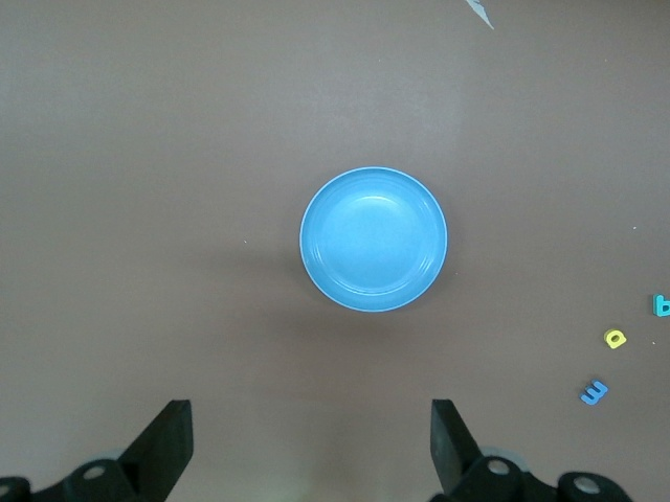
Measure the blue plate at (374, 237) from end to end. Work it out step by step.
Actual size ≈ 19.8 cm
Endpoints: (299, 240), (447, 240)
Size in the image = 447 − 299 = 148 px
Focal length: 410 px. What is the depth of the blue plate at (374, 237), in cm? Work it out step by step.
Distance = focal length × actual size ÷ size in the image = 410 × 19.8 ÷ 148 = 54.9 cm
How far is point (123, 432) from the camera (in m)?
0.641
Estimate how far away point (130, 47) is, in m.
0.533
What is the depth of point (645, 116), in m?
0.524
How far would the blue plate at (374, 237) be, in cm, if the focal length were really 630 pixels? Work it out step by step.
Distance = focal length × actual size ÷ size in the image = 630 × 19.8 ÷ 148 = 84.3 cm
